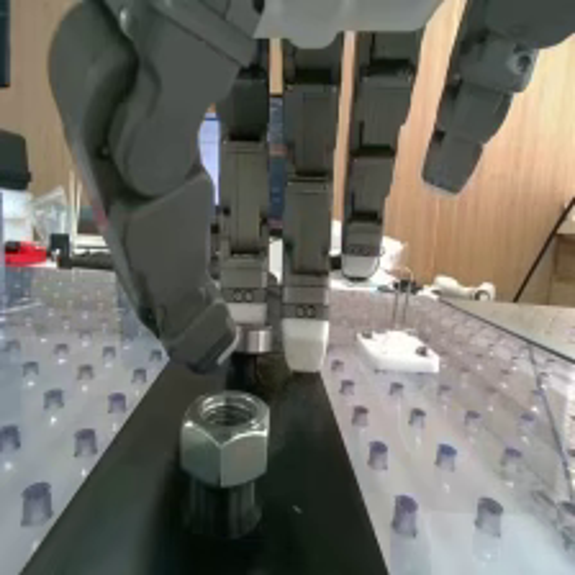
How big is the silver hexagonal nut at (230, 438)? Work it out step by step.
Real size ≈ 1.8 cm
Endpoints: (180, 438), (268, 438)
Size in the image = 268 - 180 = 88 px
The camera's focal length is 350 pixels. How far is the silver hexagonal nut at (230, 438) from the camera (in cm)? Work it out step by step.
Distance = focal length * real size / size in the image = 350 * 1.8 / 88 = 7.2 cm
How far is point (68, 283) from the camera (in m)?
0.33
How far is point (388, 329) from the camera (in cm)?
26.6
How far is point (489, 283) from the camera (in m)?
2.49
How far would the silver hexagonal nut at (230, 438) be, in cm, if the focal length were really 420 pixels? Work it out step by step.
Distance = focal length * real size / size in the image = 420 * 1.8 / 88 = 8.6 cm
